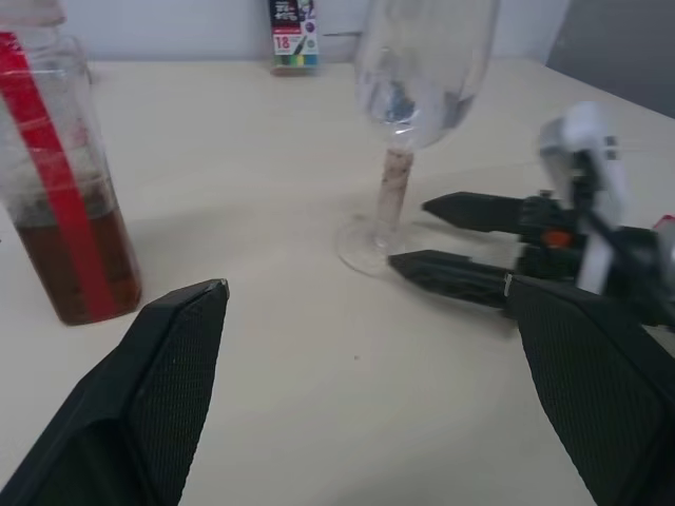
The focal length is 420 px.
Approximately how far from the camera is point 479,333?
243mm

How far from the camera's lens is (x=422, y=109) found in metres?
0.21

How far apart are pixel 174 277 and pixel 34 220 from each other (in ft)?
0.29

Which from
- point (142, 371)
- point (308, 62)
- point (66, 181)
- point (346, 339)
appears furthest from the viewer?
point (308, 62)

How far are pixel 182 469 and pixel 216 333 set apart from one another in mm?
29

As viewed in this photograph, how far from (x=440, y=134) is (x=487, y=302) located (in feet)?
0.31

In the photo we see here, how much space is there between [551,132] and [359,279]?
137mm

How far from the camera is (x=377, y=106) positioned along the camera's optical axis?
0.21 meters

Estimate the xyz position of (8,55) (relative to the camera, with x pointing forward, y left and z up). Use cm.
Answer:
(14.7, 11.9, 7.2)

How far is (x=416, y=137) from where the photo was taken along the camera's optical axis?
221mm

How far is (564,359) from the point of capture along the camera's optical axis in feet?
0.26

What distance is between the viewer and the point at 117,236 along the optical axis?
20.9cm

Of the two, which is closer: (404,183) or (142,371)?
(142,371)

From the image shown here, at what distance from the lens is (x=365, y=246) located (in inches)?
11.77

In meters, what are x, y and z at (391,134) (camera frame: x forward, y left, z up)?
(0.222, -0.027, 0.065)

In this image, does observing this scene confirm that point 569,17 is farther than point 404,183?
Yes

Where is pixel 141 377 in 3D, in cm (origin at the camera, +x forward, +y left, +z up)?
(6.1, 2.9, -1.8)

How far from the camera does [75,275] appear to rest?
0.21 m

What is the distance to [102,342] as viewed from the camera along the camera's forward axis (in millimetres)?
218

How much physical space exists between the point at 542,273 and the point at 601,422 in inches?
6.70

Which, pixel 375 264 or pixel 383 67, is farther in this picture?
pixel 375 264

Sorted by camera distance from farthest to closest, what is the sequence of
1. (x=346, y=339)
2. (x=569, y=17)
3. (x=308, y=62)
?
(x=569, y=17) > (x=308, y=62) > (x=346, y=339)

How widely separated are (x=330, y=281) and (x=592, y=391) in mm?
202
